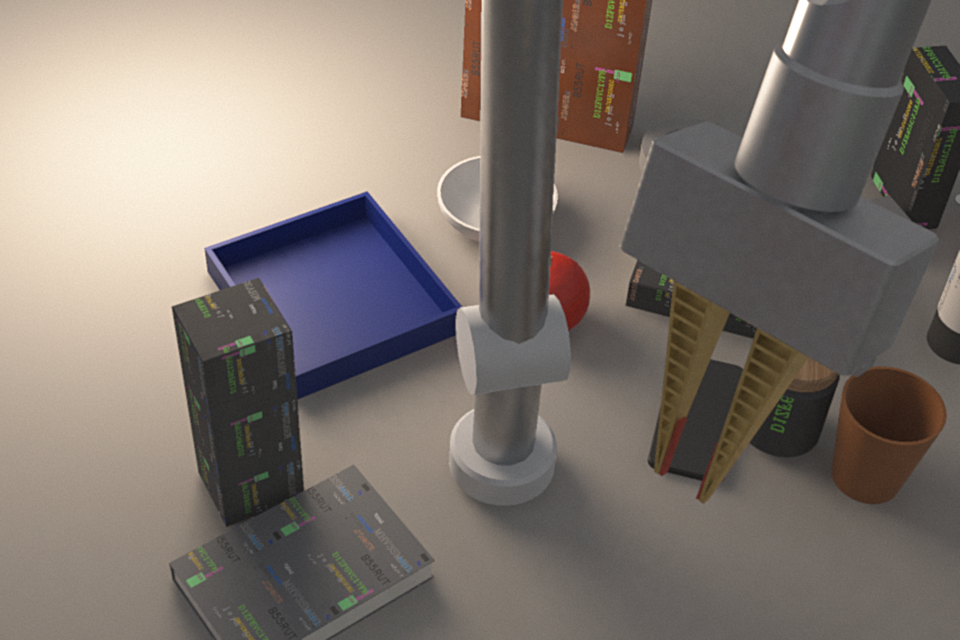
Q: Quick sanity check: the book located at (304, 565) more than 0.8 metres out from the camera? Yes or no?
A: yes
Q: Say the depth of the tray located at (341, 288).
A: 1.4 metres
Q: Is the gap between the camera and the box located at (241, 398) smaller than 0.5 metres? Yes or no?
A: no
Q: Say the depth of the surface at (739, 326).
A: 1.4 metres
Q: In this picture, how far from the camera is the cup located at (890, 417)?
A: 1.2 metres
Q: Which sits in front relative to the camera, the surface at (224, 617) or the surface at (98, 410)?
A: the surface at (224, 617)
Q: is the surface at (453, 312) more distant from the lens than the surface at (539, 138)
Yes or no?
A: yes
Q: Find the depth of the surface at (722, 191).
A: 0.7 metres
